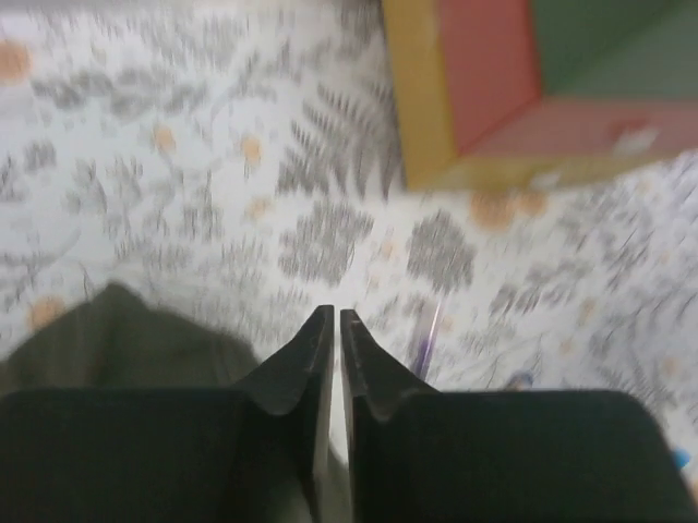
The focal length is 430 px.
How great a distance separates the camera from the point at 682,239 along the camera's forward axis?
0.387 meters

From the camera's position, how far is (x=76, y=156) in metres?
0.267

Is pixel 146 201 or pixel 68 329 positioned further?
pixel 146 201

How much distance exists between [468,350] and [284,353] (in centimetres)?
25.2

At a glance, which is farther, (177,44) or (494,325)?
(494,325)

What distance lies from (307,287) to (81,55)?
0.210 m

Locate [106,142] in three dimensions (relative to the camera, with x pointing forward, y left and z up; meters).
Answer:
(0.272, 0.150, 0.079)

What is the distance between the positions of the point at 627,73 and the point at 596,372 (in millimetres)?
263

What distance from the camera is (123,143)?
27.5 centimetres

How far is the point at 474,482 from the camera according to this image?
0.096 ft

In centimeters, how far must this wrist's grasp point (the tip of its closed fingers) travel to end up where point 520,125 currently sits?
14.1

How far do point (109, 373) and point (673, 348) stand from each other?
443 mm

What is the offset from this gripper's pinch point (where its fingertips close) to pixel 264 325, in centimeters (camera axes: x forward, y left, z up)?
(13.7, 4.9, -2.2)

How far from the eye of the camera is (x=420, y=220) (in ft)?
1.058

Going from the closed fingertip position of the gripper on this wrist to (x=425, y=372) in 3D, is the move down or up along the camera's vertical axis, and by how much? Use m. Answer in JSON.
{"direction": "down", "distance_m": 0.060}

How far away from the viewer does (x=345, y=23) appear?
323 mm

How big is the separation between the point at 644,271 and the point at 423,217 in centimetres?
21.4

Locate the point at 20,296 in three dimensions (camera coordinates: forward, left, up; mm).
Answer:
(252, 191, -19)

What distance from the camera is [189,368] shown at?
9.36 inches

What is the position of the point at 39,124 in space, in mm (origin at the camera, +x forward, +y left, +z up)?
(263, 187, 88)

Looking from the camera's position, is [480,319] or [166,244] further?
[480,319]

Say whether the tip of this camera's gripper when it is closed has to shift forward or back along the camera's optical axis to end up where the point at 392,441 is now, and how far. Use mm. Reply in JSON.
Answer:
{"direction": "back", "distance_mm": 104}

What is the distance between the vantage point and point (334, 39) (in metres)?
0.319

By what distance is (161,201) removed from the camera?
0.277 meters

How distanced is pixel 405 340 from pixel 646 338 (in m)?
0.225

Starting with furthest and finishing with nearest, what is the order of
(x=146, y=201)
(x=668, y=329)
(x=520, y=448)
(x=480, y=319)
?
1. (x=668, y=329)
2. (x=480, y=319)
3. (x=146, y=201)
4. (x=520, y=448)

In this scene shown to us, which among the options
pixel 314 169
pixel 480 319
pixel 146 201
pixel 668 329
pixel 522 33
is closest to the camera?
pixel 522 33
